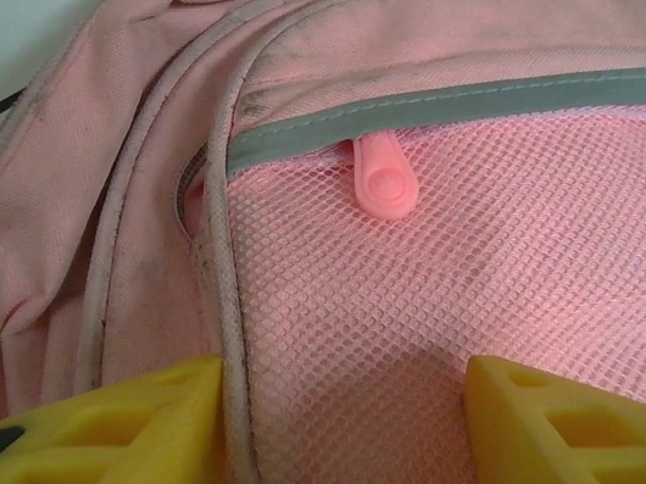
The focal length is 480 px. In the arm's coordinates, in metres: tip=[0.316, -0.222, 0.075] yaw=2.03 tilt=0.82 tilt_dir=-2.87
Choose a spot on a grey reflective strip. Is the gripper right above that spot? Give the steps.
Grey reflective strip: pixel (308, 133)
Spot straight below the gripper: (349, 379)
Gap right in the picture ≈ -0.008 m
Gap up in the picture ≈ 0.053 m
Picture right, in the arm's axes = (cos(yaw), sin(yaw)) = (cos(2.03), sin(2.03)) = (-0.443, 0.896)
Picture up, in the arm's axes = (-sin(yaw), cos(yaw)) = (-0.896, -0.443)
Move = gap right * picture right + gap up * picture up = -0.008 * (-0.443, 0.896) + 0.053 * (-0.896, -0.443) = (-0.044, -0.031) m
Target = tip + move = (0.316, -0.222) + (-0.044, -0.031) = (0.272, -0.253) m
Length of the move = sqrt((-0.044)^2 + (-0.031)^2) = 0.054 m
Lined up (within 0.02 m)? 0.054 >= 0.02, so no
